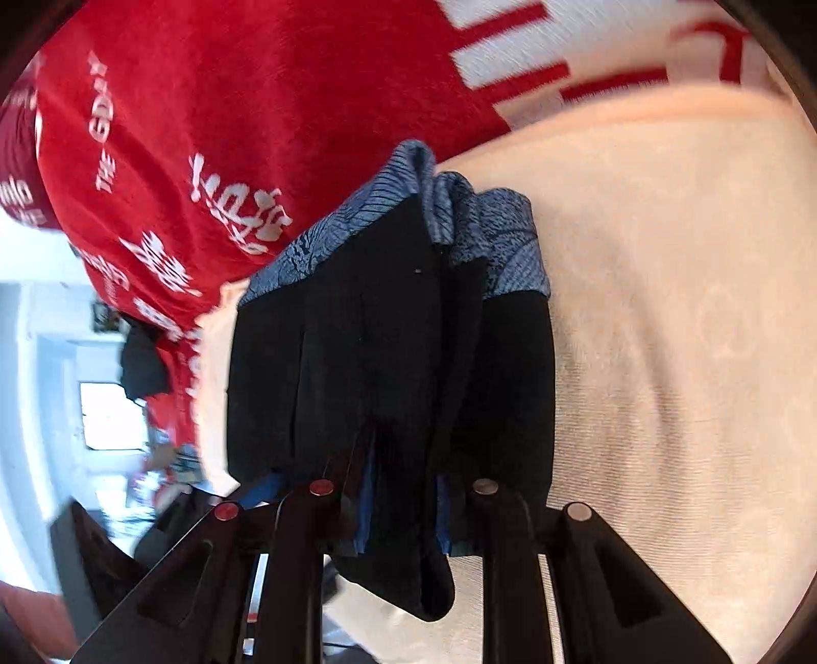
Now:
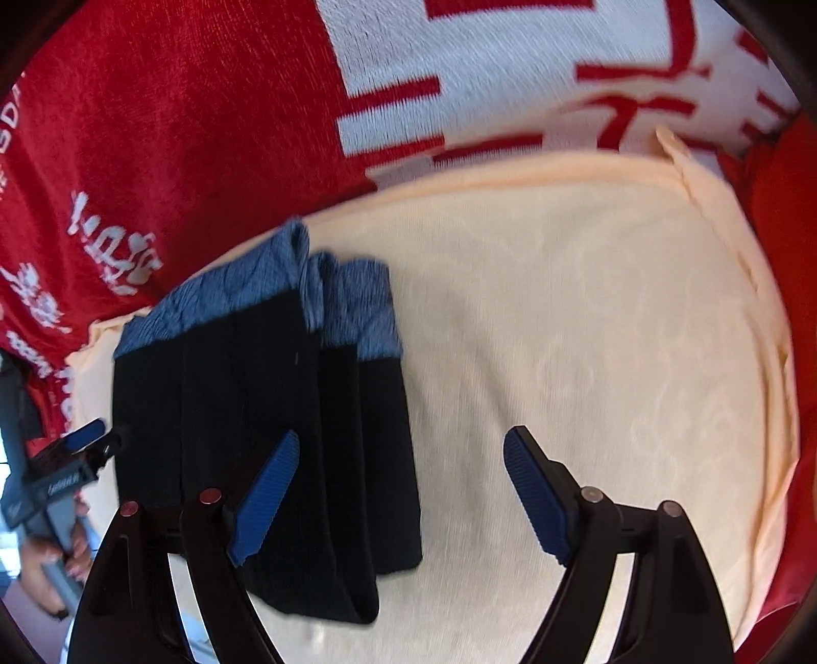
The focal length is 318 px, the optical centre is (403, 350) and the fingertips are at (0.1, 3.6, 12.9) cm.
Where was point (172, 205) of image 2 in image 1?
[293, 156]
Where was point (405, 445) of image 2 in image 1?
[547, 398]
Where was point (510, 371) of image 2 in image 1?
[669, 319]
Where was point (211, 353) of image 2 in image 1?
[332, 283]
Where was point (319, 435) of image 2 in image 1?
[441, 365]
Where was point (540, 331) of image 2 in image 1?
[700, 274]
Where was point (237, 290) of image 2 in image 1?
[356, 212]
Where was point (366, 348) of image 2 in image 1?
[509, 282]
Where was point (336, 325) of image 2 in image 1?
[468, 246]
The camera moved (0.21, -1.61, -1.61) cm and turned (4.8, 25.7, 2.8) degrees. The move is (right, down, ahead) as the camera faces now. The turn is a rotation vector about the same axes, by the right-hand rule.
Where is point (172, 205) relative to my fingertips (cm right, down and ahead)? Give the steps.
Match in image 1: (293, 156)
Lens distortion: too large to triangulate
Depth by eye ~ 14.9 cm
Right of the camera ~ -15.0 cm
Down from the camera ~ -9.4 cm
Offset = (right, down, depth) - fingertips = (-15.0, -9.4, 14.9) - (0.1, 3.6, 12.9) = (-15.1, -13.0, 2.0) cm
Would the fingertips close on that exact spot? no
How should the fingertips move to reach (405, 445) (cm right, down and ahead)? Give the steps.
Match in image 1: (547, 398)
Lens distortion: small
With the camera's turn undone = (547, 398) rotated by (-4.8, -25.7, -2.8) degrees = (399, 417)
Disparity in y = 417 - 445 = -28 px
Pixels from centre = 417 - 350 = 67 px
Depth = (focal length * move down - pixels from centre * move ahead) / disparity = (318 * (-1.61) - 67 * (-1.61)) / (-28) = (-511.98 - (-107.87)) / (-28) = -404.11 / (-28) = 14.4 cm
Right of the camera = (x - centre x) * depth / focal length = (405 - 403) * 14.4 / 318 = 0.1 cm
Down from the camera = (y - centre y) * depth / focal length = (445 - 350) * 14.4 / 318 = 4.3 cm
Offset = (right, down, depth) - fingertips = (0.1, 4.3, 14.4) - (0.1, 3.6, 12.9) = (0.0, 0.7, 1.5) cm
Would the fingertips close on that exact spot? maybe
